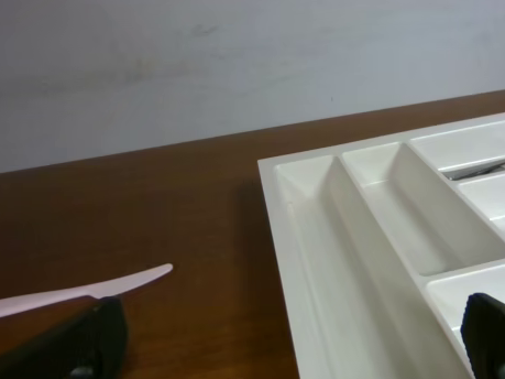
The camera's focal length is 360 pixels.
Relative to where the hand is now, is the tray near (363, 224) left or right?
For the tray near (363, 224), it's right.

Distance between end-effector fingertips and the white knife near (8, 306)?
0.375 metres in a straight line.

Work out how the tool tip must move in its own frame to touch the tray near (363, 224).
The fingertips will meet the tray near (363, 224) after a gripper-frame move of 0.063 metres to the right, 0.107 metres down and 0.217 metres forward.

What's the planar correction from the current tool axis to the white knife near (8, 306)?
It's 0.276 metres to the left and 0.178 metres down.

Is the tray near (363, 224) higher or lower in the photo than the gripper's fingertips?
In the photo, the tray near (363, 224) appears higher than the gripper's fingertips.

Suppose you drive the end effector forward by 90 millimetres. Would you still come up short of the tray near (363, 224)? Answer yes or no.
yes

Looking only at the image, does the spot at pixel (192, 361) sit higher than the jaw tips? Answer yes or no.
No.

